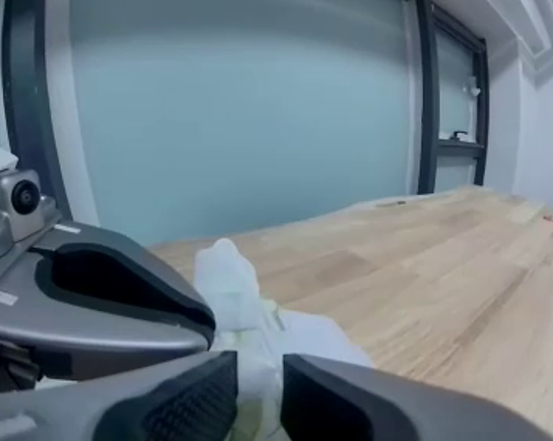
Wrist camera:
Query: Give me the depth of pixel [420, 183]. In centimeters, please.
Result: 126.5 cm
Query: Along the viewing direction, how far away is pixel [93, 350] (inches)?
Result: 2.6 in
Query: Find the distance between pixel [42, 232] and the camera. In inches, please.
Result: 3.8 in
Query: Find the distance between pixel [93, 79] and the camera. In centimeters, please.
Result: 55.7 cm
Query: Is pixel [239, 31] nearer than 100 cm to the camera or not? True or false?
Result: True
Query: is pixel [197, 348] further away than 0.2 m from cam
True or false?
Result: False
